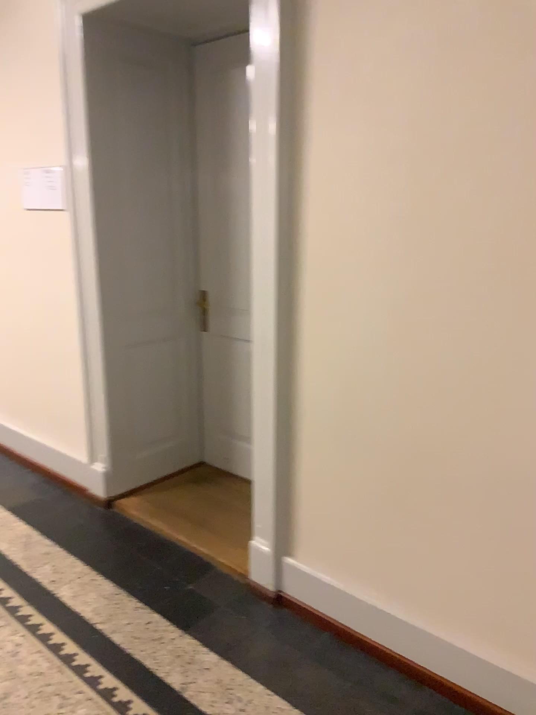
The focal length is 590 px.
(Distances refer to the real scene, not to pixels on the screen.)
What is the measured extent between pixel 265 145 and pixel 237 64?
1.21m

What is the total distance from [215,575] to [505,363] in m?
1.53

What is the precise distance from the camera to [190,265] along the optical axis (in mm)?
3312

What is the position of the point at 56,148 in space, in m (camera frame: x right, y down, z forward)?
(-1.11, -1.06, 3.13)

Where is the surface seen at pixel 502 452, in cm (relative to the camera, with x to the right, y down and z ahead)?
(67, 29, 170)

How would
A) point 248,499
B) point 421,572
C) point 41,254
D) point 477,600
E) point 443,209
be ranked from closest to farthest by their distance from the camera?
point 443,209
point 477,600
point 421,572
point 248,499
point 41,254

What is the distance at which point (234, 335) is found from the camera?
9.95 feet

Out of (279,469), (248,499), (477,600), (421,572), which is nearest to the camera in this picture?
(477,600)

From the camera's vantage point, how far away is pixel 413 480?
1.89m

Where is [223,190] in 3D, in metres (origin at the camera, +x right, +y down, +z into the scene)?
(-0.22, -0.80, 2.96)

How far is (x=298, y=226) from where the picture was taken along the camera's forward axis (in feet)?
6.56

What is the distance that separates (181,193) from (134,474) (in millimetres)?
1552

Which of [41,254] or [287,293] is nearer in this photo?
[287,293]

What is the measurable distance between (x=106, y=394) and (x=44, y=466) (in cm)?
82

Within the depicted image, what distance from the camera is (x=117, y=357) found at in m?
3.04

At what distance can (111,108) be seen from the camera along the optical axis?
2822 mm

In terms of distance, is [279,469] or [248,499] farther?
[248,499]

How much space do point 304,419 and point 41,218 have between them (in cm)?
203

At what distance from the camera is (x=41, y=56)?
304 cm

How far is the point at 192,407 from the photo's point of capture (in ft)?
11.4

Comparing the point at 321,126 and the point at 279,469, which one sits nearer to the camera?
the point at 321,126

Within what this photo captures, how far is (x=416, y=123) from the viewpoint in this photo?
5.59ft

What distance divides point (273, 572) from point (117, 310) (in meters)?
1.49
